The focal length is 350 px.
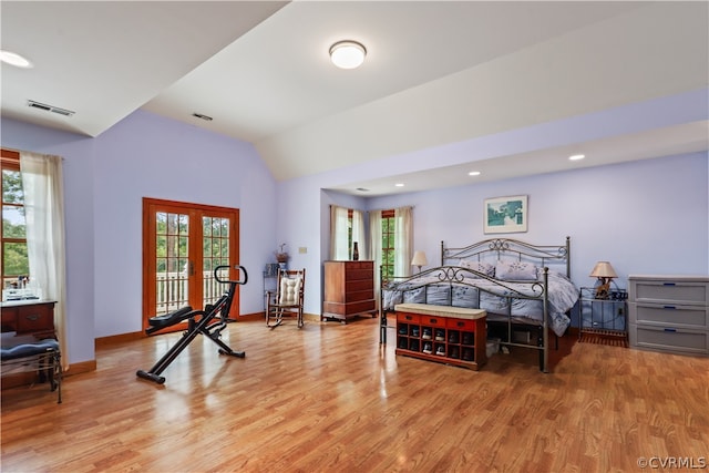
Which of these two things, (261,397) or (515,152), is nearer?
(261,397)

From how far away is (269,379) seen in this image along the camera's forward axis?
3.49 metres

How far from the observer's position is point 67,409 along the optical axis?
284 cm

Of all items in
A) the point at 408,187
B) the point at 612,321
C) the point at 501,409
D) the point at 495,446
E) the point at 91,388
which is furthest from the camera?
the point at 408,187

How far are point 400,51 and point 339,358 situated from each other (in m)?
3.46

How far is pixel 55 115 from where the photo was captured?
325 cm

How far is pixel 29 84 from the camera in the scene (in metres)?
2.64

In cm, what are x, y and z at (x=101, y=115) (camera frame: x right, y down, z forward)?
(-235, -112, 323)

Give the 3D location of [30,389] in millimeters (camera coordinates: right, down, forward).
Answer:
(-3028, 1429, 3246)

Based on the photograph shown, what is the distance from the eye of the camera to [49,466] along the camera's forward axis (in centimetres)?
207

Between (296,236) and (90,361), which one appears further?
(296,236)

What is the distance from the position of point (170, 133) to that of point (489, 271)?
574cm

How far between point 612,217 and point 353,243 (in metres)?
4.59

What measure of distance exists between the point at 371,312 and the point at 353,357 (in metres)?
3.01

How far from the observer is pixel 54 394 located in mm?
3129

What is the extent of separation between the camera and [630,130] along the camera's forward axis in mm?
3850

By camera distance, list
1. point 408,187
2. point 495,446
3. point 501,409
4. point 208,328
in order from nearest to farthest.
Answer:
point 495,446 → point 501,409 → point 208,328 → point 408,187

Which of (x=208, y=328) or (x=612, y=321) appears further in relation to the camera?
(x=612, y=321)

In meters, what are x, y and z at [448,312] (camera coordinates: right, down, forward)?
(1.06, 0.86, 3.93)

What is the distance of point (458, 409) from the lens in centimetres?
279

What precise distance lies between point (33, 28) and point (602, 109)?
5.09 meters

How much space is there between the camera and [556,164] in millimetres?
5207

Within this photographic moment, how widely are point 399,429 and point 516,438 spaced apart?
0.79m
